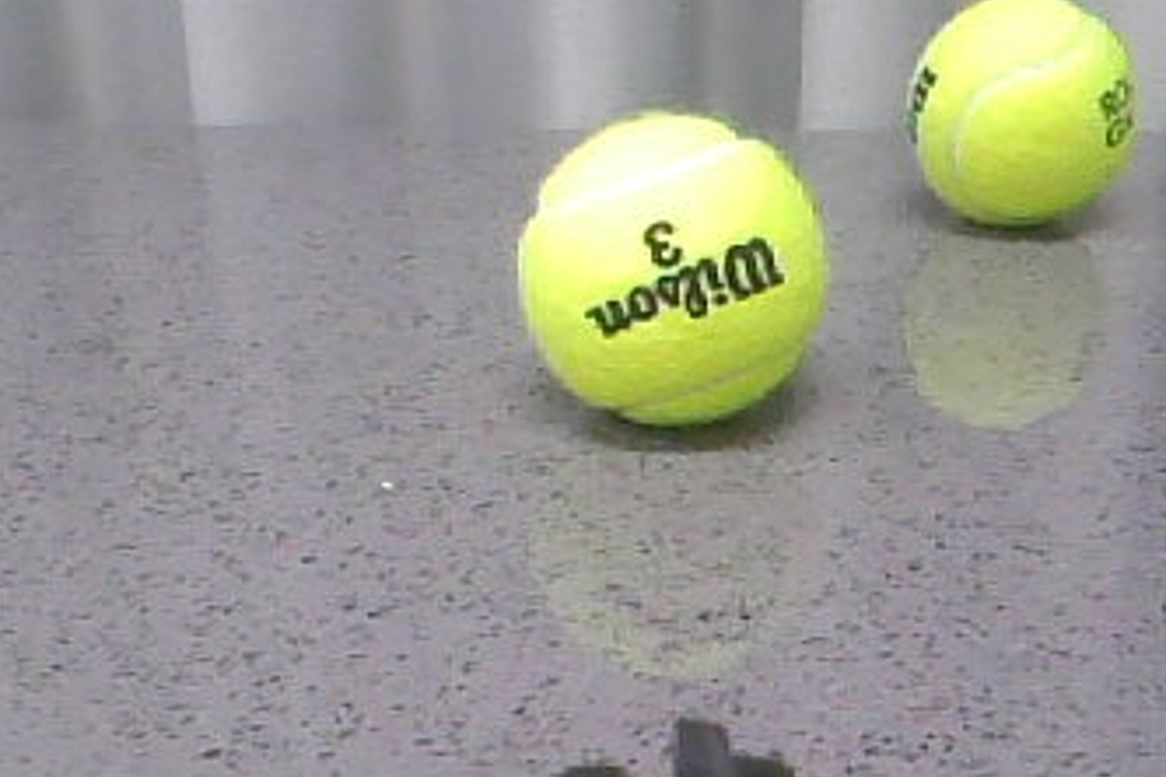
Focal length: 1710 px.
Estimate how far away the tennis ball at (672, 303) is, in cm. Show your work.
True size: about 6.8 cm
Opposite edges: (672, 113), (672, 425)
Size in the image = 425 - 113 = 312 px
Distance from the camera = focal length * true size / size in the image = 1710 * 6.8 / 312 = 37.3 cm
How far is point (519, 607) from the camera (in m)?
0.315
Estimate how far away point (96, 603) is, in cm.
31.9
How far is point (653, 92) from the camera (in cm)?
65.2
